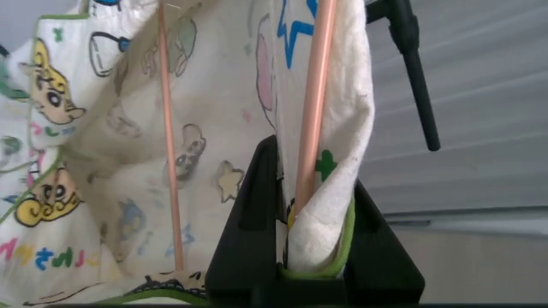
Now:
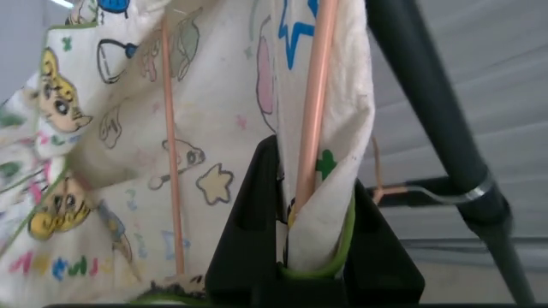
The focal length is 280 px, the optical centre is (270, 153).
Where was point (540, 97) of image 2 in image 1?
[469, 72]
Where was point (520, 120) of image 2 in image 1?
[455, 92]
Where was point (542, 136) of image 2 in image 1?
[471, 109]
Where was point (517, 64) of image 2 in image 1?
[454, 40]
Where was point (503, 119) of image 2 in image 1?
[443, 90]
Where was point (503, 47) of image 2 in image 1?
[444, 24]
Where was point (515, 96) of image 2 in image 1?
[452, 69]
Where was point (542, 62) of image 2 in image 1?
[470, 40]
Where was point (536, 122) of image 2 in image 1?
[467, 95]
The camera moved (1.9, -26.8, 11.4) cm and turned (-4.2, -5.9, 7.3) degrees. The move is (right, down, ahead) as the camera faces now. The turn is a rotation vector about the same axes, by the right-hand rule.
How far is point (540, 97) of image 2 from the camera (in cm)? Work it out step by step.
In image 1: (469, 72)
Lens distortion: too large to triangulate
Estimated depth ≈ 67.2 cm
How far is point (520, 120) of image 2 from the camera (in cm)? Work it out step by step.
In image 1: (455, 92)
Lens distortion: too large to triangulate
Estimated depth ≈ 73.1 cm
